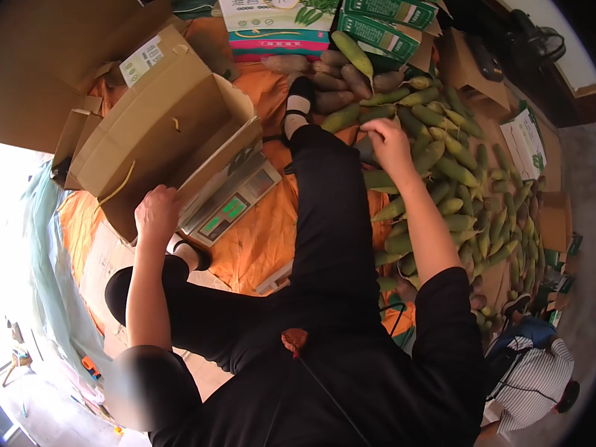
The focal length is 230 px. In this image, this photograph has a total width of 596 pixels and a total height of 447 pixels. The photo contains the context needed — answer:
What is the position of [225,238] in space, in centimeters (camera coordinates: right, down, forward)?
(-24.4, 5.2, 74.6)

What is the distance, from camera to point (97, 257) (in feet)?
2.271

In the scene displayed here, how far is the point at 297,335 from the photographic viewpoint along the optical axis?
0.289m

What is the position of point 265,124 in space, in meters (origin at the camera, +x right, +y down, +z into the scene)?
(-0.108, -0.341, 0.730)

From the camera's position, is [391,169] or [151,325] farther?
[391,169]

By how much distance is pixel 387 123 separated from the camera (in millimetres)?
362

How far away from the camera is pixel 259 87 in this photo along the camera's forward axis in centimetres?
68.4

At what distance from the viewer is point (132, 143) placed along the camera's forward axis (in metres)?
0.328

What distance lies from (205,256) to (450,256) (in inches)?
26.83

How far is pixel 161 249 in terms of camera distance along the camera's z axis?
31.1 cm

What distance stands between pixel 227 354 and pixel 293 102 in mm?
690

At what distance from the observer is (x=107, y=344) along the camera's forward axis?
726 mm

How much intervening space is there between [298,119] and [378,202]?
40.5 centimetres

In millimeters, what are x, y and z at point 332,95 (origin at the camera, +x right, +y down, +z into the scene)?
(124, -436, 687)

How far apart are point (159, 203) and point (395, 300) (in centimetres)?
84.3

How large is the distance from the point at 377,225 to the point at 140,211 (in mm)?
733

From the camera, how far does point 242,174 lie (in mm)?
625

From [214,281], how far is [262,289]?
175 millimetres

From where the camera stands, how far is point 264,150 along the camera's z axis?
2.376 feet
